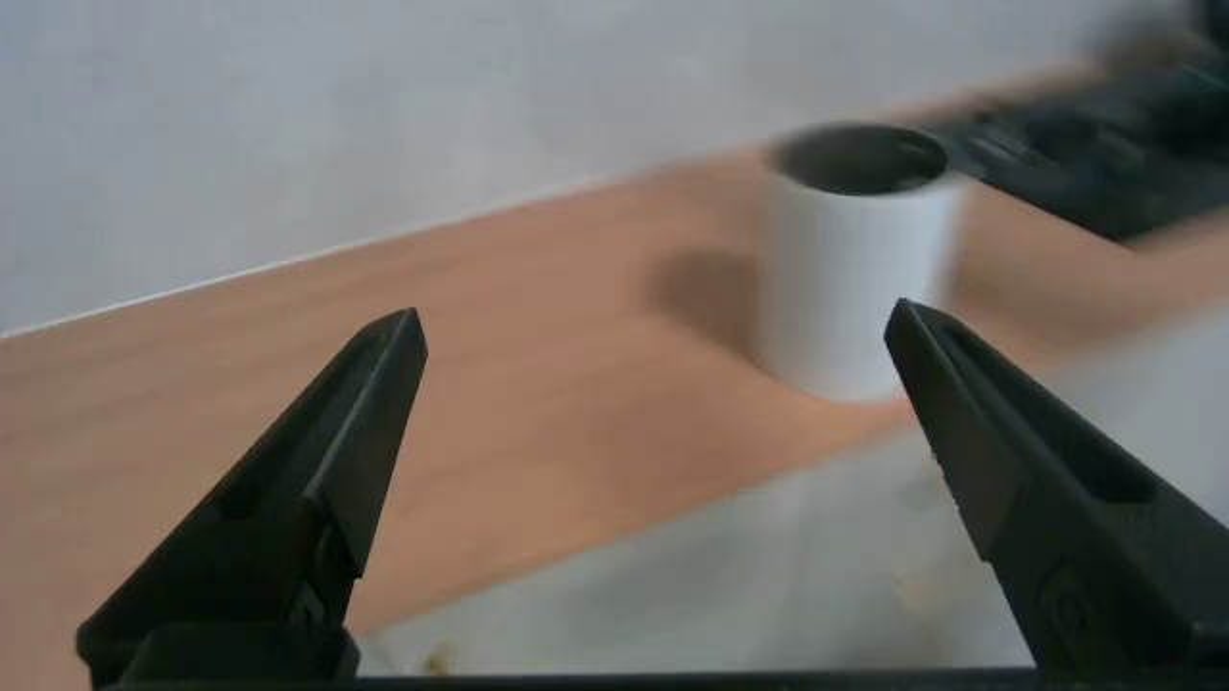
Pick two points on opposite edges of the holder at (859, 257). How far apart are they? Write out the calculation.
True size ≈ 23.4 cm
Edges: (845, 400), (874, 125)
Apparent size = √((874 − 845)² + (400 − 125)²) = 277 px
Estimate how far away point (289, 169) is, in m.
0.805
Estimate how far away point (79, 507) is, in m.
0.548
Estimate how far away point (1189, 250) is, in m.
0.694
